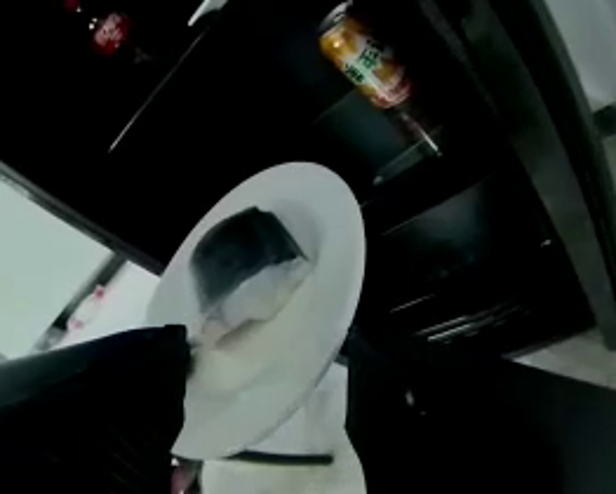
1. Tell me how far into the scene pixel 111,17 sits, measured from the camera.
approx. 31.7 cm
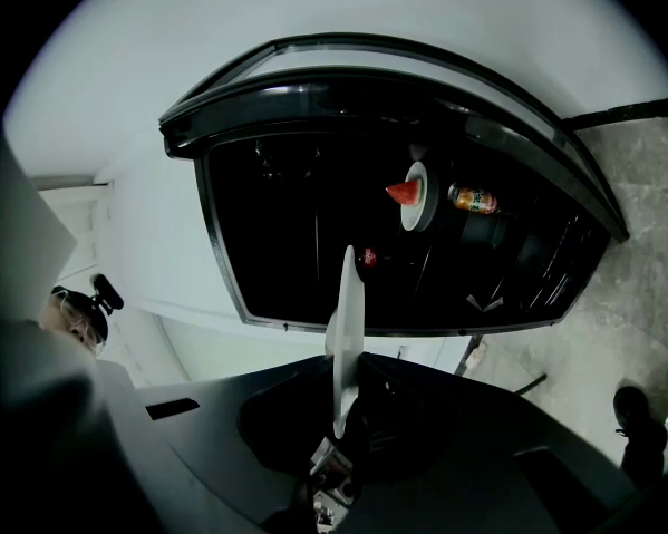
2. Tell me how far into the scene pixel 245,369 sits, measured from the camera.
approx. 113.8 cm
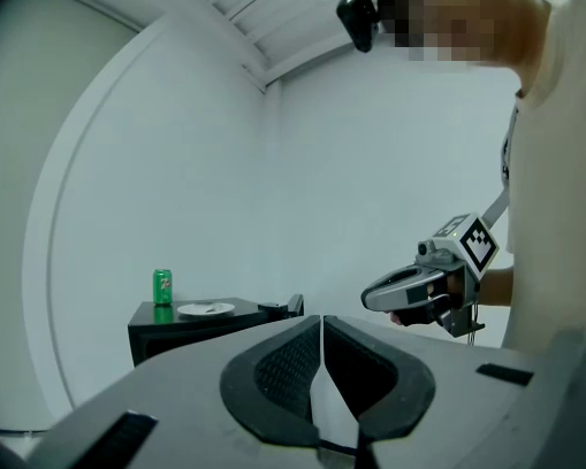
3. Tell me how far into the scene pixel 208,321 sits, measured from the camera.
approx. 37.1 cm
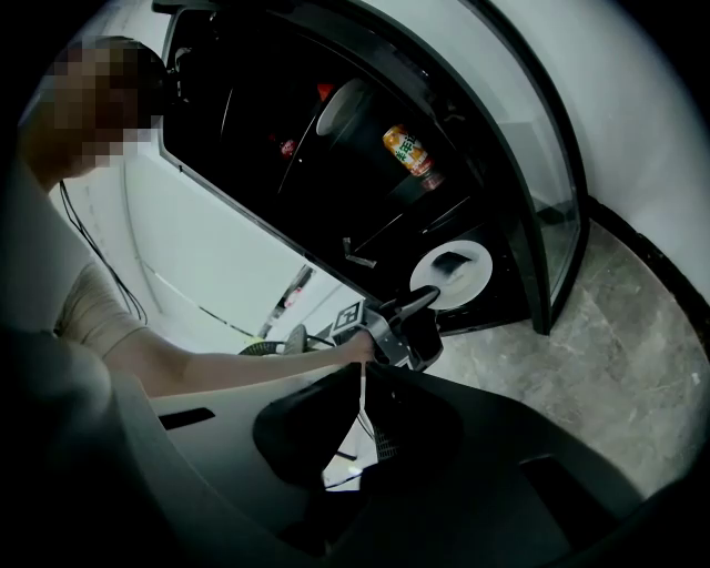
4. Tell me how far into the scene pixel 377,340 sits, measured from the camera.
approx. 22.7 cm
